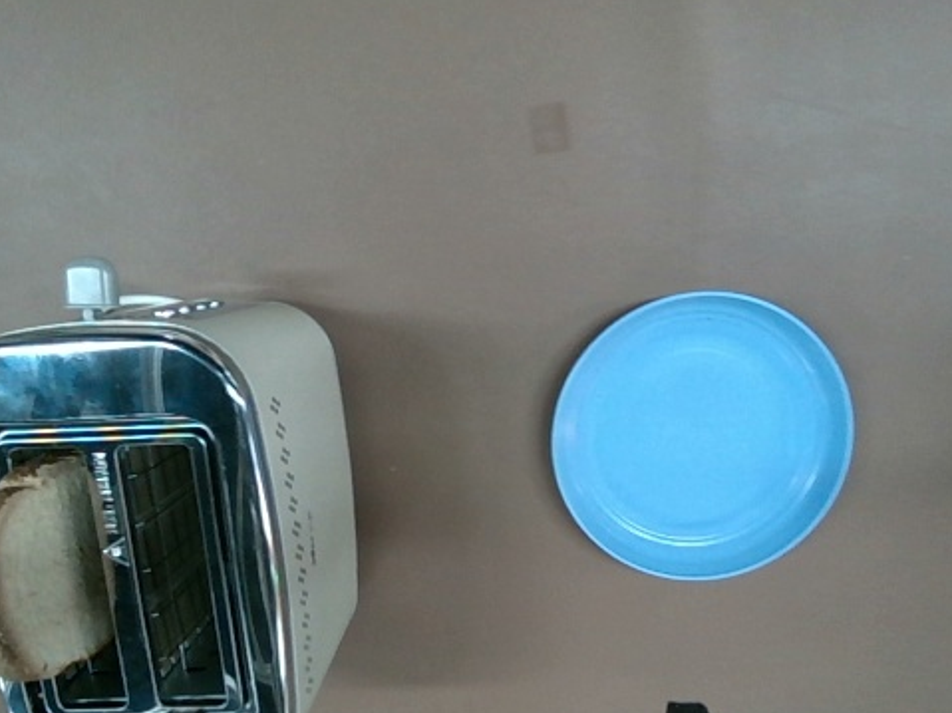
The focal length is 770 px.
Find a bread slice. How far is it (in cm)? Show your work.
Location: (32, 578)
Endpoints: (16, 470), (46, 676)
Span in the image = sqrt((46 - 16)^2 + (676 - 470)^2) = 208 px
Real span ≈ 9.7 cm
Depth = focal length * real span / span in the image = 770 * 9.7 / 208 = 35.9 cm
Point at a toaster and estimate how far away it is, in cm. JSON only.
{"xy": [199, 410], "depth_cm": 35.1}
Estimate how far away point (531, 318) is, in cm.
51.8
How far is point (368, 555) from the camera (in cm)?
56.2
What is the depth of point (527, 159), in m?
0.494
